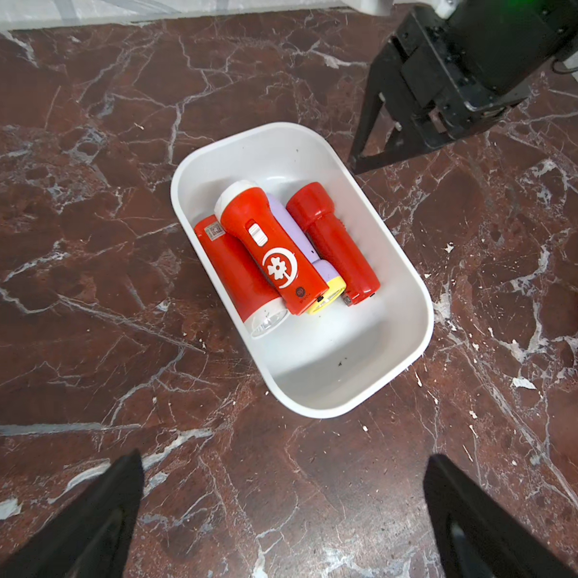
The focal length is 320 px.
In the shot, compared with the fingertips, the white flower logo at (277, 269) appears higher.
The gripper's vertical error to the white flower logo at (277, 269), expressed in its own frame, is 2 cm down.
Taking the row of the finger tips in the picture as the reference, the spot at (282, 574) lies below it.
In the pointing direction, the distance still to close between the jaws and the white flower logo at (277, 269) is 19 cm.
